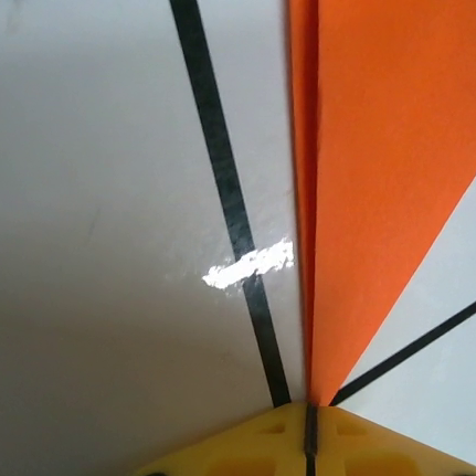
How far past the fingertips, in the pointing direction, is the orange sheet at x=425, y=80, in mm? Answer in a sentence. The axial distance from the jaws to the orange sheet at x=425, y=80 is 24mm.
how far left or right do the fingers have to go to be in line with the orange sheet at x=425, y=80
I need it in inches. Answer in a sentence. Laterally, the orange sheet at x=425, y=80 lies away from the gripper tips by 0.9in right.
